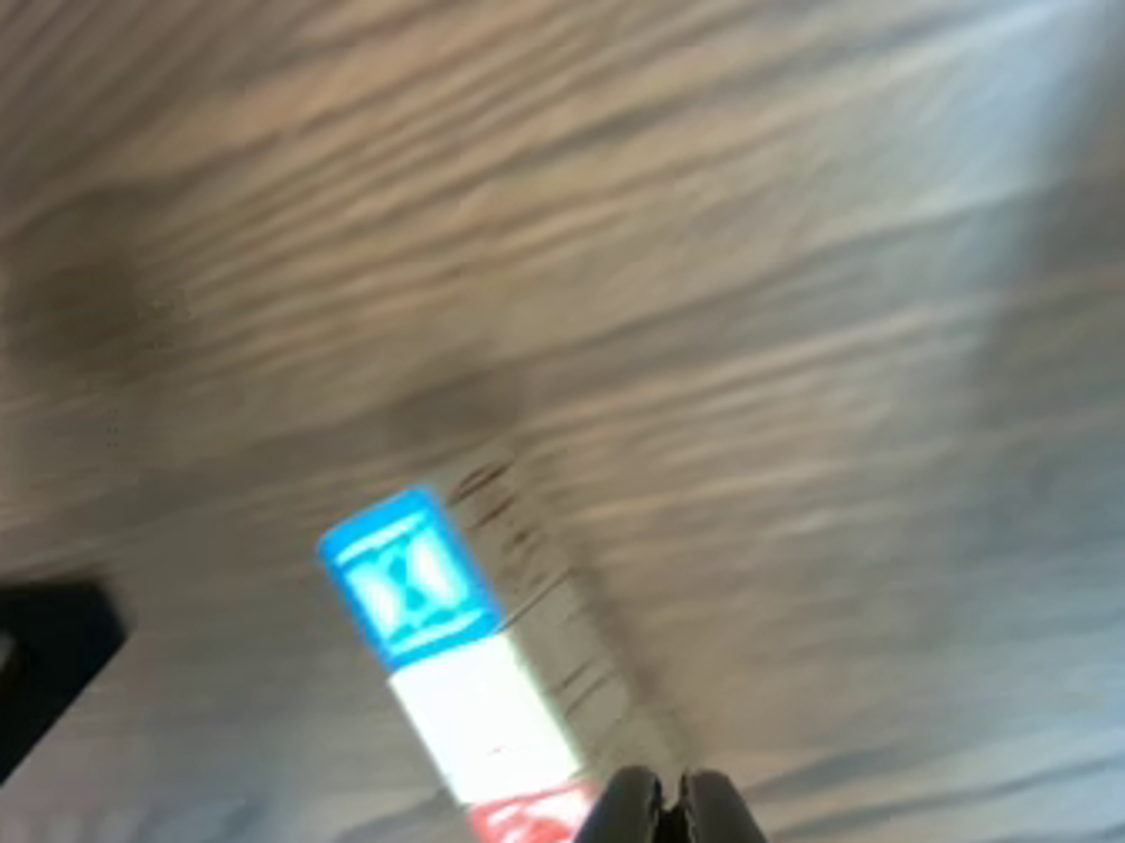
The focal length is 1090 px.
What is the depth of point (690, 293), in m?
0.191
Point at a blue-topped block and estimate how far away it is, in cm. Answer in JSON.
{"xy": [394, 555], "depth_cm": 19.9}
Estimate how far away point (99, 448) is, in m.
0.276
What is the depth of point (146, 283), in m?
0.249
